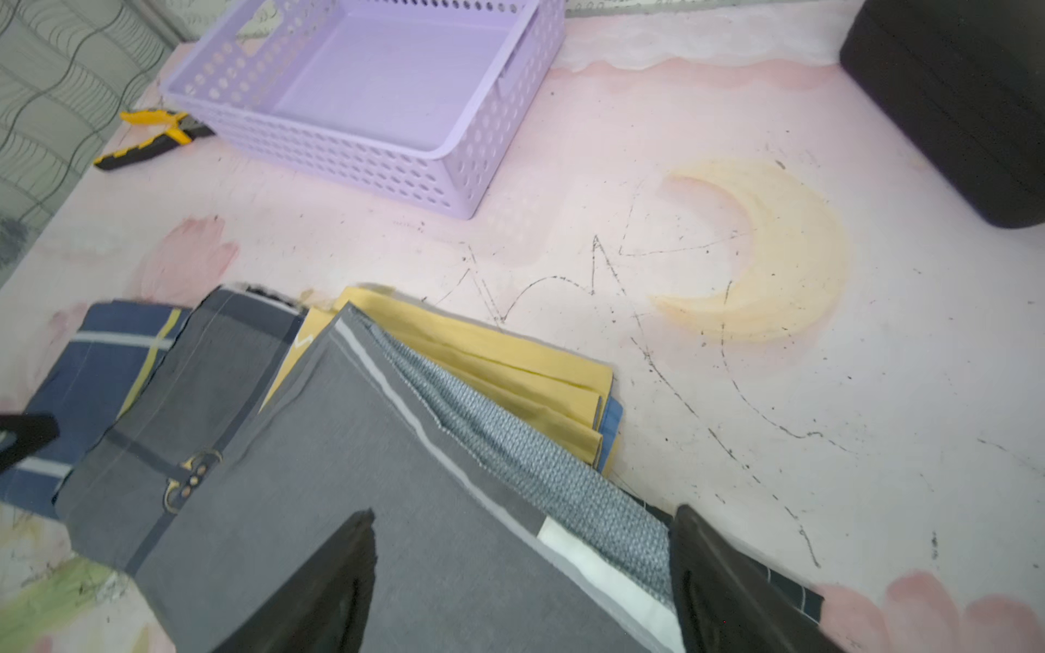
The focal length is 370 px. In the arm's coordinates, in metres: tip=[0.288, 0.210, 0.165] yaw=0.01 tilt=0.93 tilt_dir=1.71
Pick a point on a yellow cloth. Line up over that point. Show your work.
Yellow cloth: pixel (510, 351)
Going straight down, the gripper lands at: (553, 521)
Error right in the image ≈ -0.032 m
Error up in the image ≈ 0.102 m
Image right, in the arm's axes = (cos(yaw), sin(yaw)) = (cos(0.01), sin(0.01)) = (1.000, 0.010)
Image up, in the arm's axes = (-sin(yaw), cos(yaw)) = (-0.010, 1.000)
Move = error right × image right + error up × image up = -0.032 × (1.000, 0.010) + 0.102 × (-0.010, 1.000) = (-0.033, 0.102) m
Goal = tip + move = (0.288, 0.210) + (-0.033, 0.102) = (0.255, 0.312) m
Length of the move = √((-0.033)² + 0.102²) = 0.107 m
Lined up already (within 0.02 m)? 0.107 ≥ 0.02, so no
